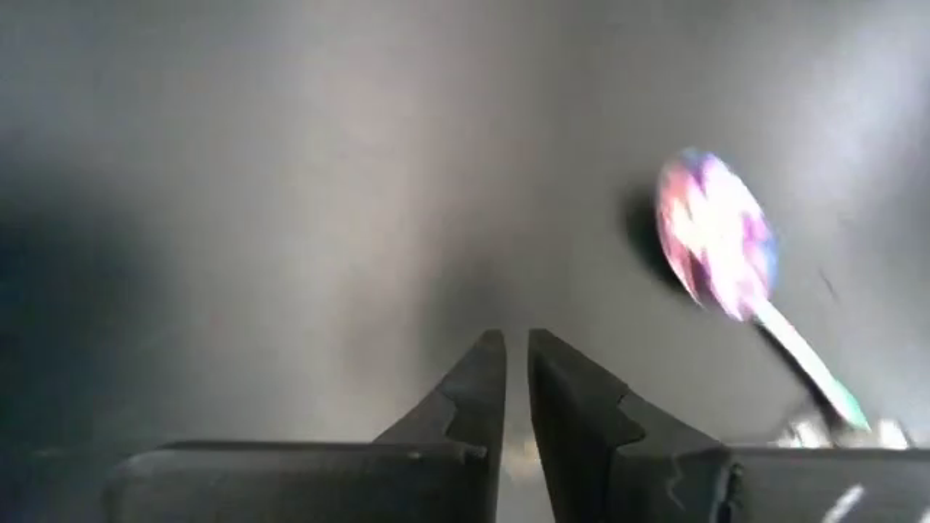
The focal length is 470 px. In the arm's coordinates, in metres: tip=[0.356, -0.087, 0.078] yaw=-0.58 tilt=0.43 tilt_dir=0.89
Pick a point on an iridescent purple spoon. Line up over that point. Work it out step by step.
Iridescent purple spoon: pixel (715, 231)
Spot straight below the gripper: (486, 329)
Offset right in the image ~ 0.082 m
Offset up in the image ~ 0.036 m
Image right, in the arm's axes = (cos(yaw), sin(yaw)) = (cos(-0.58), sin(-0.58)) = (0.836, -0.548)
Image up, in the arm's axes = (-sin(yaw), cos(yaw)) = (0.548, 0.836)
Move = offset right * image right + offset up * image up = 0.082 * (0.836, -0.548) + 0.036 * (0.548, 0.836) = (0.088, -0.015) m
Goal = tip + move = (0.356, -0.087) + (0.088, -0.015) = (0.444, -0.102) m
Distance to move = sqrt(0.088**2 + (-0.015)**2) = 0.089 m
Lined up before moving (within 0.02 m)? 0.089 >= 0.02, so no
